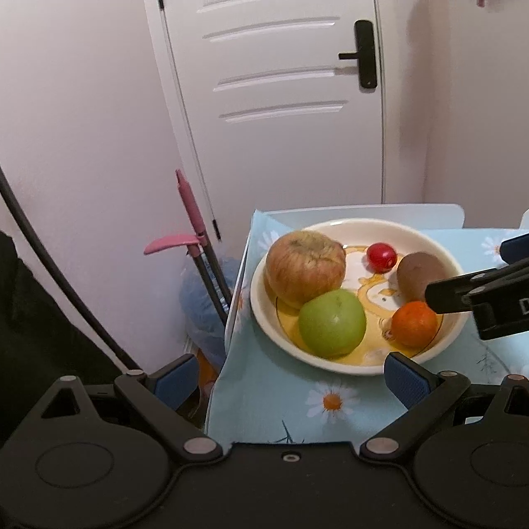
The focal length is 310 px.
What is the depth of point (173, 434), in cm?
6.3
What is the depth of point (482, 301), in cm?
10.6
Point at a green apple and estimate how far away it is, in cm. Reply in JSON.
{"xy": [333, 320], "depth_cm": 22.3}
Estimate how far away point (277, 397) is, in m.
0.234
